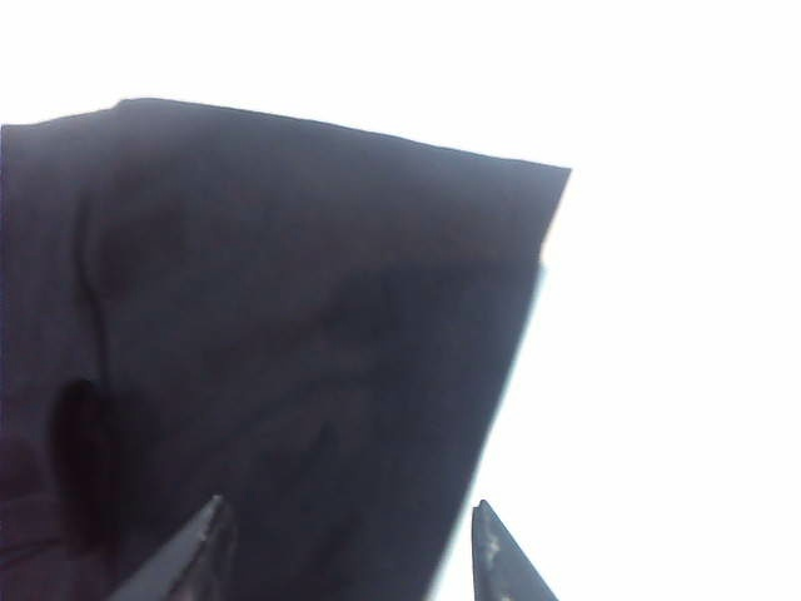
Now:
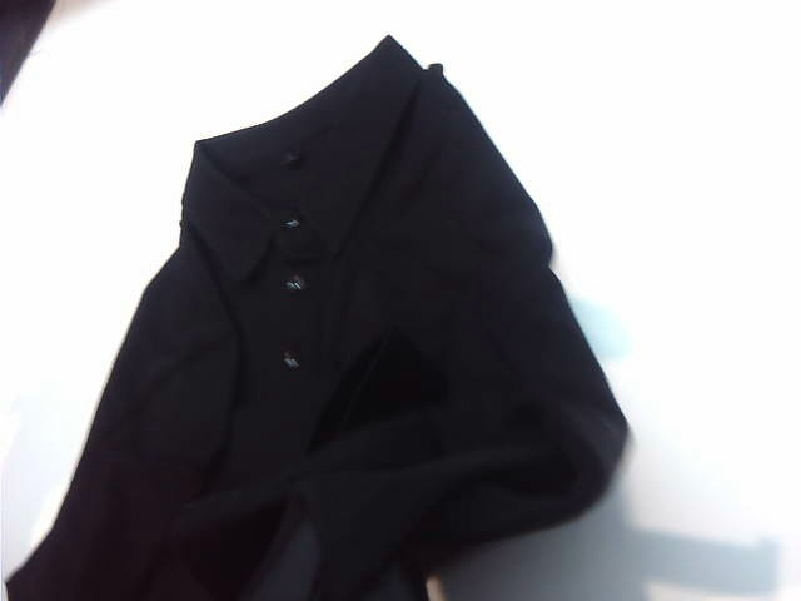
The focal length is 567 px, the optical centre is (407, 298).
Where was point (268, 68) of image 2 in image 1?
out of view
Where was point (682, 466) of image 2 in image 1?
out of view
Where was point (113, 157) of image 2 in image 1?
out of view
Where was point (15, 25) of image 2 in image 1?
out of view
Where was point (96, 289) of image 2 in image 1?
out of view
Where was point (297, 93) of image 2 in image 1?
out of view
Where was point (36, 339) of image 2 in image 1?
out of view
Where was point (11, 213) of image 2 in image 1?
out of view
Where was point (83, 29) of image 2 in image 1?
out of view
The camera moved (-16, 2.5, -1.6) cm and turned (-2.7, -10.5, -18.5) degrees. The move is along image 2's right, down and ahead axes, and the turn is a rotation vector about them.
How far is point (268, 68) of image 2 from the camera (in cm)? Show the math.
Same point in image 1: out of view, so can't triangulate
Depth: about 44.8 cm
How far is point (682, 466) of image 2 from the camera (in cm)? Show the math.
Same point in image 1: out of view, so can't triangulate
Depth: about 22.2 cm
